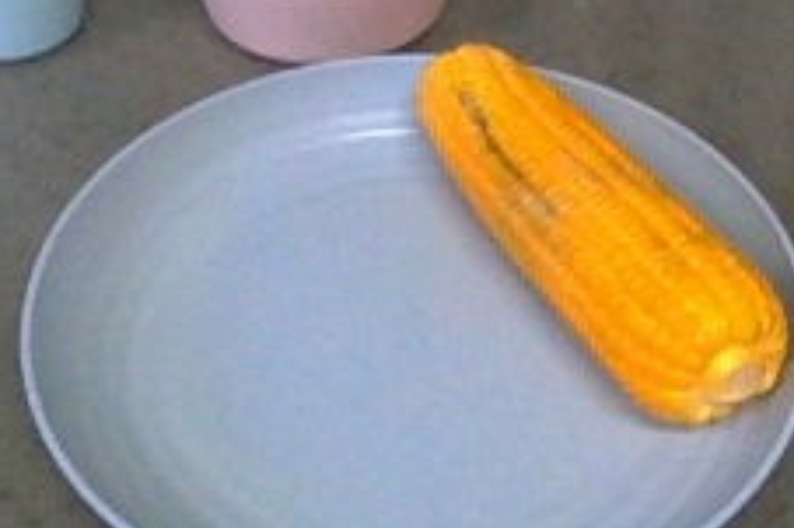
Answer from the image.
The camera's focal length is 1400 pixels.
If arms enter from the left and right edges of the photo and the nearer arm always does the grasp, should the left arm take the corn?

no

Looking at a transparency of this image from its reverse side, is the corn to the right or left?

left

